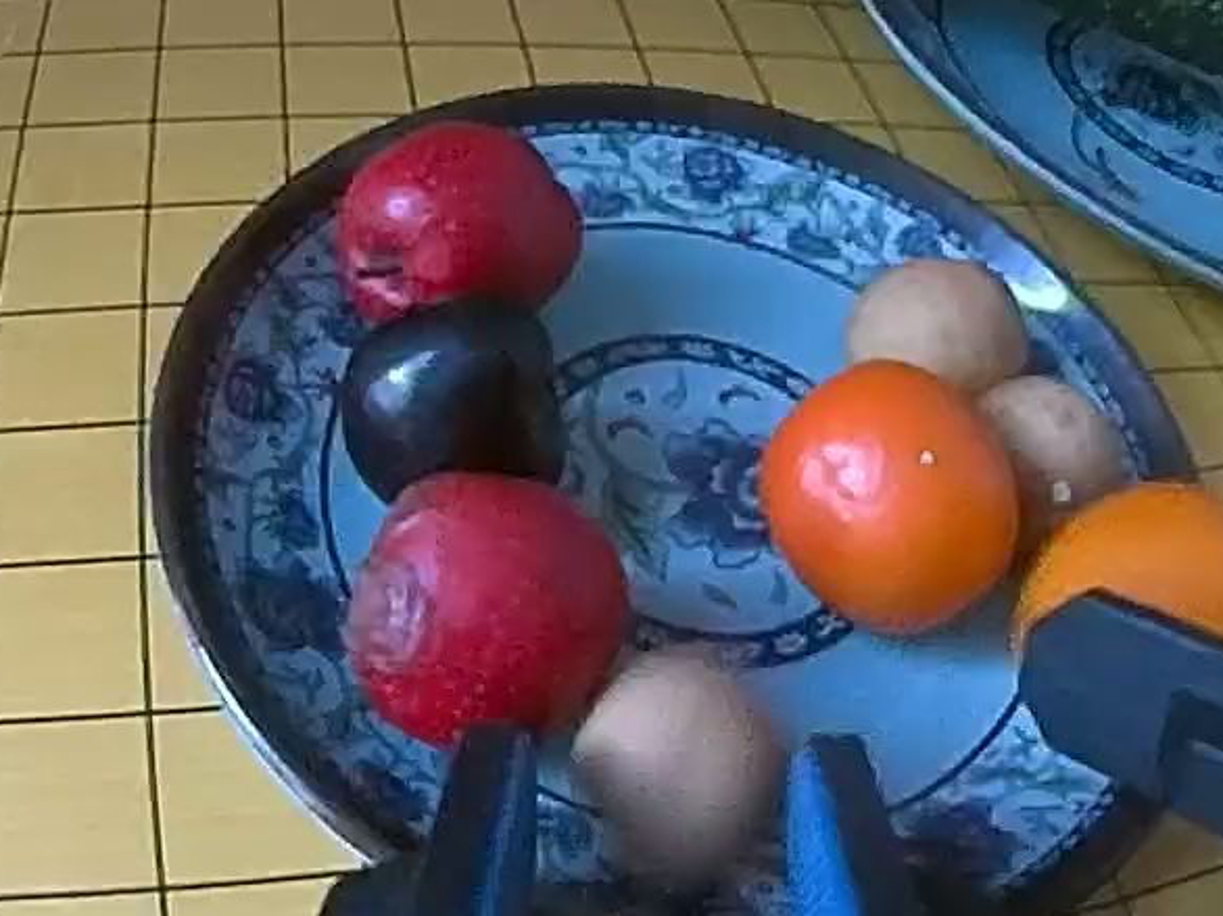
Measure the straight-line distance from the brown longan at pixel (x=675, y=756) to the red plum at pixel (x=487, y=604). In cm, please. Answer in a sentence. The vector from the brown longan to the red plum has a length of 2.5 centimeters.
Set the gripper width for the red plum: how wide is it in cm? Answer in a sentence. The red plum measures 2.8 centimeters across.
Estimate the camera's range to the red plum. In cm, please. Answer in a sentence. From the look of it, the red plum is 12.6 centimeters from the camera.
